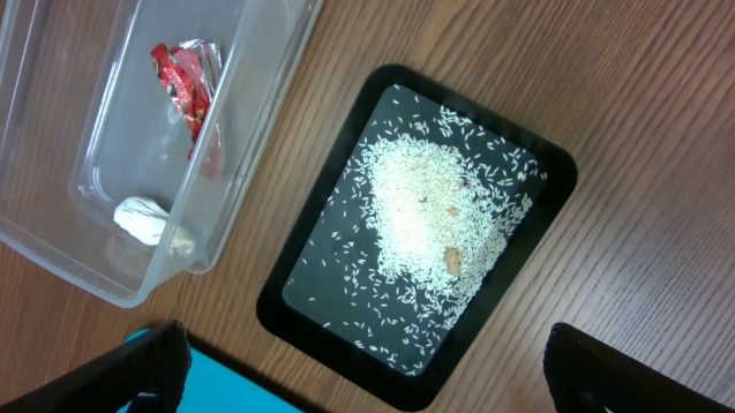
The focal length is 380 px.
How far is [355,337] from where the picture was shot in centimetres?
38.5

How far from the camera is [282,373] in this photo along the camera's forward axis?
0.41m

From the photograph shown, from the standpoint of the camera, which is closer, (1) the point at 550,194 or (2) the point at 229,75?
(2) the point at 229,75

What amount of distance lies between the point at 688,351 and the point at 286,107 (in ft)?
1.41

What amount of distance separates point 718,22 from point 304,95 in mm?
343

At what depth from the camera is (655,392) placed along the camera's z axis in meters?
0.06

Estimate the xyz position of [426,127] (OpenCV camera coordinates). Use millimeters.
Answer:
(53, -72, 339)

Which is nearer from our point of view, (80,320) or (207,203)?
(207,203)

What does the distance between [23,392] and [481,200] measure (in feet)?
2.07

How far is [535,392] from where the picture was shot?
362 mm

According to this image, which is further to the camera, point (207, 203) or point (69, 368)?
point (69, 368)

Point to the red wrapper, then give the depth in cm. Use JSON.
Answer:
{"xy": [185, 77], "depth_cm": 34.8}

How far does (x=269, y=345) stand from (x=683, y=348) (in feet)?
1.30

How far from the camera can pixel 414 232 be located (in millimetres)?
356

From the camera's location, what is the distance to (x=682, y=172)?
0.31 m

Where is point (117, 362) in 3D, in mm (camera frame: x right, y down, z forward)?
(-47, 30, 70)

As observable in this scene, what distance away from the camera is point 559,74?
316 mm

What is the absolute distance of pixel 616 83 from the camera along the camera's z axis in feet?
1.01
